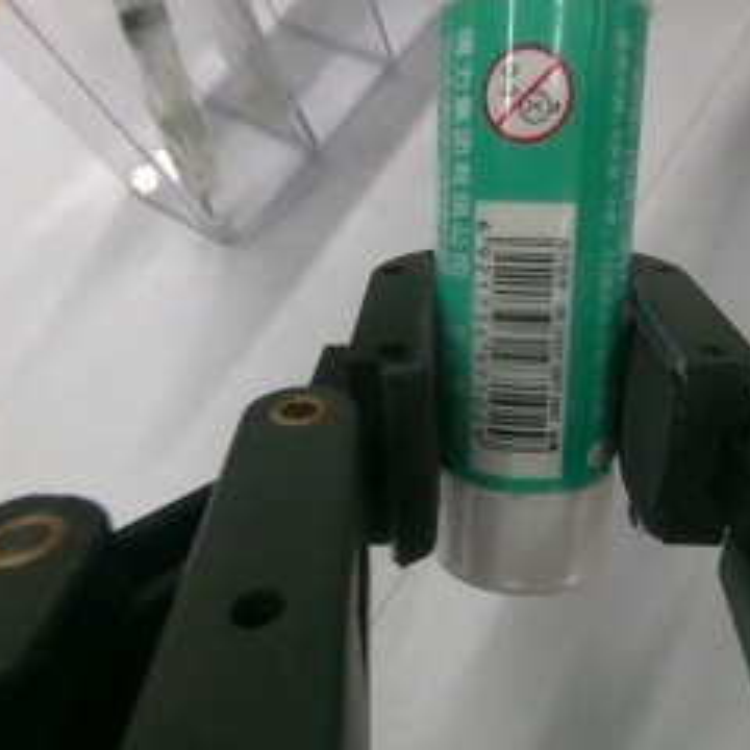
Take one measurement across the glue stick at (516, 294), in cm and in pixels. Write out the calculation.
Actual size ~ 2.6 cm
Edge pixels: (438, 291), (619, 298)
Size in the image = sqrt((619 - 438)**2 + (298 - 291)**2) = 181 px
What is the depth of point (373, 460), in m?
0.087
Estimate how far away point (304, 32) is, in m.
0.227
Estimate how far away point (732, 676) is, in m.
0.138
